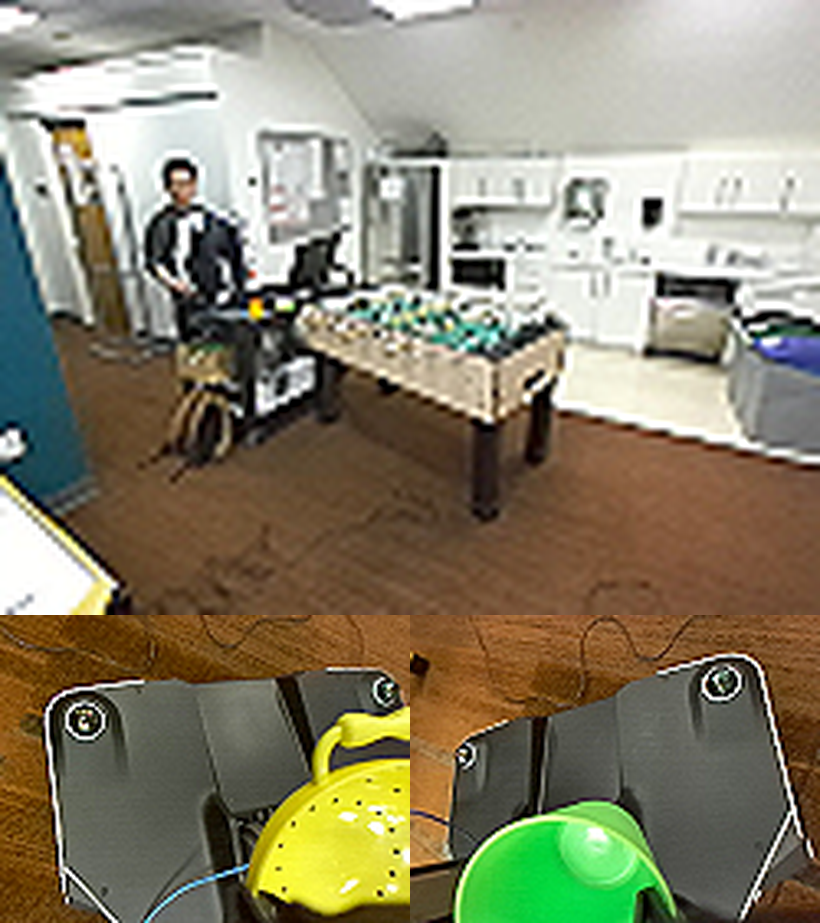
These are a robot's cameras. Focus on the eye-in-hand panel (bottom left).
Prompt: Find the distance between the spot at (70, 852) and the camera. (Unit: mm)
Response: Roughly 376 mm.

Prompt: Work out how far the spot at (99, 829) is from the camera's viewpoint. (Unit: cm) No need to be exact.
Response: Roughly 39 cm.

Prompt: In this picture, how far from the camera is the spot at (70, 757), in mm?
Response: Roughly 400 mm.

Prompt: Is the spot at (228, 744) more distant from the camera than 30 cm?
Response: Yes.

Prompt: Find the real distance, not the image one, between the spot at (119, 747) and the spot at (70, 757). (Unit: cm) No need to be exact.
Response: Roughly 7 cm.

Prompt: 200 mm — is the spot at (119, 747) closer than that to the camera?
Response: No.

